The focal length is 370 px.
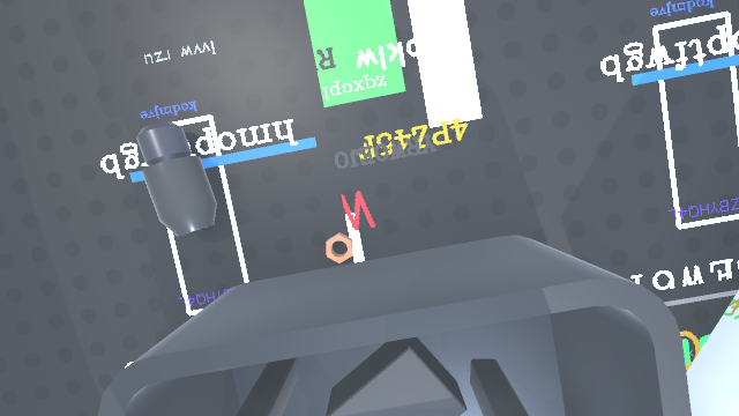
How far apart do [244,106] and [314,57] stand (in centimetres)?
3.2

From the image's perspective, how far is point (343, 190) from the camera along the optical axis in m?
0.143

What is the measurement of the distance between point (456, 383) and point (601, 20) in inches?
5.65

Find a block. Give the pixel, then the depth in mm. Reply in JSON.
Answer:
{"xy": [397, 385], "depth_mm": 127}

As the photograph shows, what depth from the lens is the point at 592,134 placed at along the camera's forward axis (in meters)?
0.139

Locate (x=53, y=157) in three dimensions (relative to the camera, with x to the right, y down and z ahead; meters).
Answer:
(-0.123, -0.019, 0.145)

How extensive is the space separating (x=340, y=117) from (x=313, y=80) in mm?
17

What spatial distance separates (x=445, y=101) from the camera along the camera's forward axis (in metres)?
0.139

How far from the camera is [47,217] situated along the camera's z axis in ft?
0.484

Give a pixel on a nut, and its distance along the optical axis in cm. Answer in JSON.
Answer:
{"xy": [336, 255], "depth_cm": 14.2}

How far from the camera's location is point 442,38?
137mm

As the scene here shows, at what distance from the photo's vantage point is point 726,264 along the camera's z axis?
0.142 meters

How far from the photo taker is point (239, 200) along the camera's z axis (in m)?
0.145

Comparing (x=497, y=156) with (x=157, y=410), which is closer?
(x=157, y=410)

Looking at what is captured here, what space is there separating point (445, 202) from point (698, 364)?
114mm

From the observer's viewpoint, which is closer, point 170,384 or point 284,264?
point 170,384

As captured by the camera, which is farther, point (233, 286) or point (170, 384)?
point (233, 286)

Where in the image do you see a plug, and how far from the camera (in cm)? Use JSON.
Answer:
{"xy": [176, 179], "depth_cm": 12.6}

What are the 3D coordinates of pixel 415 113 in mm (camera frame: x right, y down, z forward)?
(17, -35, 140)

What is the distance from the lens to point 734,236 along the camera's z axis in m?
0.141
